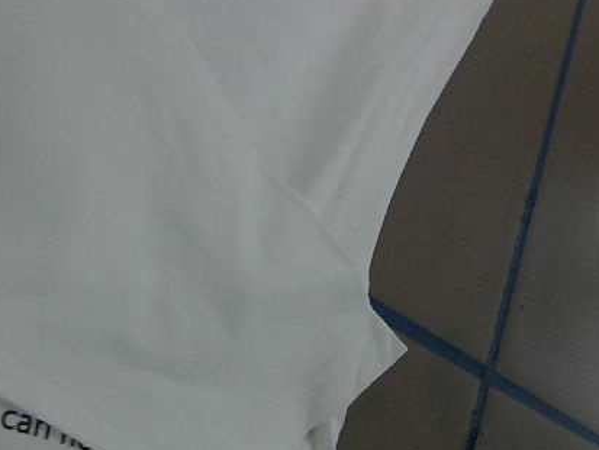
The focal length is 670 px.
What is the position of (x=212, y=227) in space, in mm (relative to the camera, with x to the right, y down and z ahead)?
(-37, 1, 284)

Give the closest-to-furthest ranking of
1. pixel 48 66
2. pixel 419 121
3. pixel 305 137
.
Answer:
1. pixel 48 66
2. pixel 305 137
3. pixel 419 121

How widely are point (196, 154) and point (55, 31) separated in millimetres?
72

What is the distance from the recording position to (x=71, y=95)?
0.245 metres

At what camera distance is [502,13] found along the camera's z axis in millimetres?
467

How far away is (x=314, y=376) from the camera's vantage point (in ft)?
1.056

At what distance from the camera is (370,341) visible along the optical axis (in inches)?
13.33

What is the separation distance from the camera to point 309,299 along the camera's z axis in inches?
12.51

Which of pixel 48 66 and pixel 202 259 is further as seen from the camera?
pixel 202 259

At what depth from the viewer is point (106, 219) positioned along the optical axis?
0.252 metres

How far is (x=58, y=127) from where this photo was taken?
0.241 m

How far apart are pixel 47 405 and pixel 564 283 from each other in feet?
1.369

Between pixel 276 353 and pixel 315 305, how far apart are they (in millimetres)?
30

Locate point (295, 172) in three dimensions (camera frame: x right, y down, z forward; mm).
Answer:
(-2, -25, 321)

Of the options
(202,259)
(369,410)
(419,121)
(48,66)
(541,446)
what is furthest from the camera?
(541,446)

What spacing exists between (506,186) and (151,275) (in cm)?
28.8

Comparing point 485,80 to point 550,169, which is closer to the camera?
point 485,80

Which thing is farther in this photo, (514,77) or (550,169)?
(550,169)

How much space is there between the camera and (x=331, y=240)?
332 mm

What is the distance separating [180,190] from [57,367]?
86mm

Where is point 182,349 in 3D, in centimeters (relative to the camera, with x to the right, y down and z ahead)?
(-4.8, 5.1, 27.4)

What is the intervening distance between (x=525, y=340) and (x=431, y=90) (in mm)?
199

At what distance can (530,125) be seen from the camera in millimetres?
491
